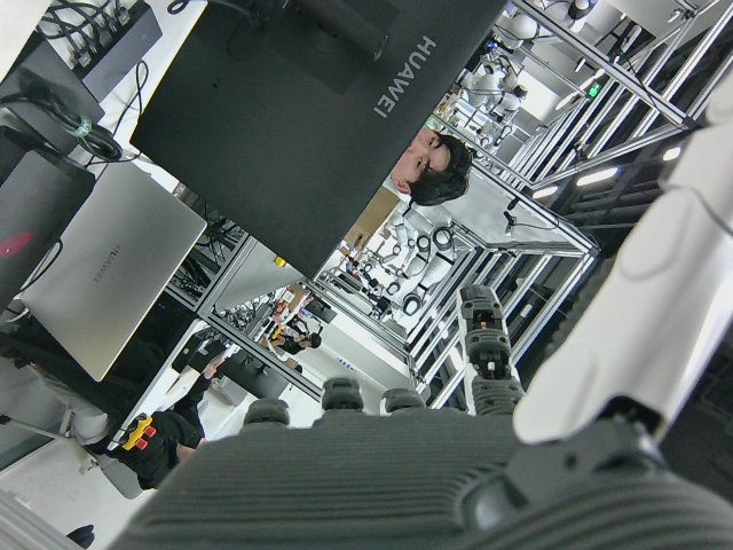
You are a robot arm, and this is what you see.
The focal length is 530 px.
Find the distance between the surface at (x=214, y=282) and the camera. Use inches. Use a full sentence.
In this image, the depth of the surface at (x=214, y=282) is roughly 85.0 inches.
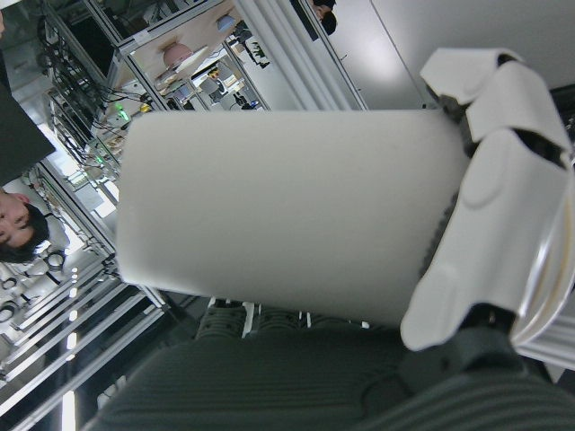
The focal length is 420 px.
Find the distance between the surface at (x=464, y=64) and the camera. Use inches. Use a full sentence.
In this image, the depth of the surface at (x=464, y=64) is roughly 4.0 inches.
